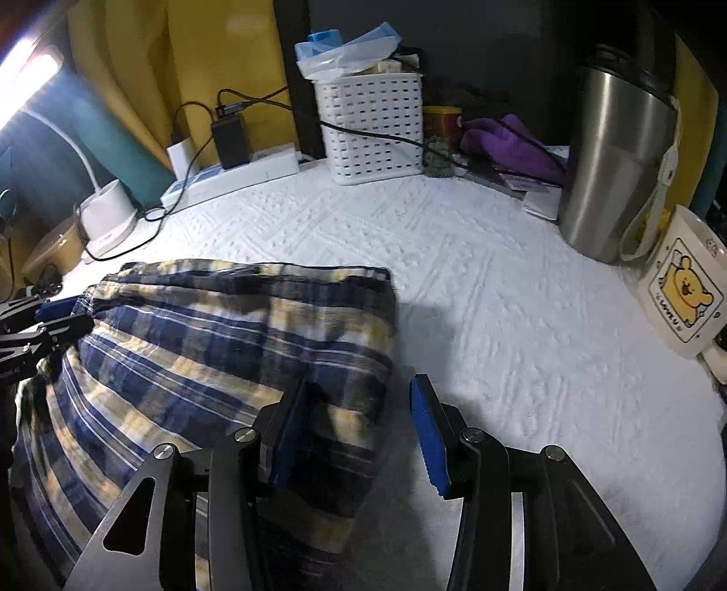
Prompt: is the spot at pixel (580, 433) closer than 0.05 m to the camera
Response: No

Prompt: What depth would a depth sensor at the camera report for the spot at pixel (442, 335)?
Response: 0.144 m

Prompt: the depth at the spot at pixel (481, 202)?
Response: 0.222 m

